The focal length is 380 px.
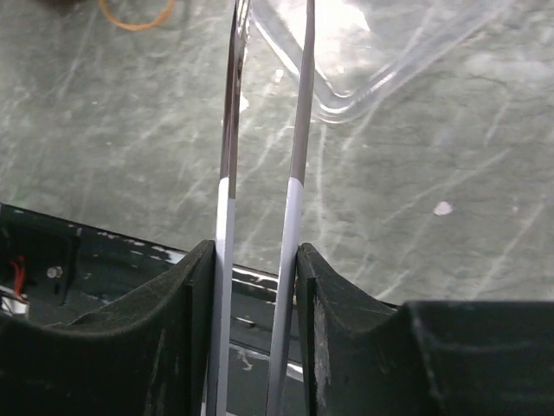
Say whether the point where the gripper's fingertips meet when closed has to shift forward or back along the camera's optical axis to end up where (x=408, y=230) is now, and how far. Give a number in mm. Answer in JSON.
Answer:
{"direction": "forward", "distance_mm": 115}

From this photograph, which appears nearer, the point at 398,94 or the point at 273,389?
the point at 273,389

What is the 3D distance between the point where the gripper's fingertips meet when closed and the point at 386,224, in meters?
0.15

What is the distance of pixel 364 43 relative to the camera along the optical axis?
0.905ft

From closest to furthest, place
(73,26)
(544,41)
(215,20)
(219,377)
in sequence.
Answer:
1. (219,377)
2. (544,41)
3. (215,20)
4. (73,26)

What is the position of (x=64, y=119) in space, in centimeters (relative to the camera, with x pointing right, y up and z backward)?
(-21.3, 8.9, -37.1)

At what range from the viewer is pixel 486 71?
250 millimetres

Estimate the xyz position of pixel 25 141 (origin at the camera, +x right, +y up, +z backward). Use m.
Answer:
(-0.265, 0.070, -0.389)

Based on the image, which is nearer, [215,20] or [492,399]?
[492,399]

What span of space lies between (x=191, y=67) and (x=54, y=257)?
8.85 inches

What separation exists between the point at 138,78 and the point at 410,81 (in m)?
0.24

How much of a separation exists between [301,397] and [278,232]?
0.12 metres

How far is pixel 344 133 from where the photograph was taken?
11.02 inches

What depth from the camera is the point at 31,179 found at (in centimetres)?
38.5

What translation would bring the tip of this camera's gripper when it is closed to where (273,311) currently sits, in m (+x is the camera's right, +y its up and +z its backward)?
(0.004, -0.063, -0.144)

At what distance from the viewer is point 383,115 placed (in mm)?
271

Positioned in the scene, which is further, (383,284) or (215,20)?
(215,20)

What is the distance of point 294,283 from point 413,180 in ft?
0.52

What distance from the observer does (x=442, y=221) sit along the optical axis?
257 millimetres

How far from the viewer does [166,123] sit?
331 millimetres

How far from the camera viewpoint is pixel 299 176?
0.509 ft

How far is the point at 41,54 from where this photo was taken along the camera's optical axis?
15.07 inches

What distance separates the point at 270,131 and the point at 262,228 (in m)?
0.08

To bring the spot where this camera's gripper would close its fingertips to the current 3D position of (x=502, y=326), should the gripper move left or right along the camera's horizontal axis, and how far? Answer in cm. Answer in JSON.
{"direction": "right", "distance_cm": 2.7}

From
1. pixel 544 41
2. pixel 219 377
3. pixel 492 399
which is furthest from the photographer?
pixel 544 41

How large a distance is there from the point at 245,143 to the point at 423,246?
0.514 ft

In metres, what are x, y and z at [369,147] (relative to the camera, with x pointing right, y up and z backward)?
(0.067, 0.044, -0.274)
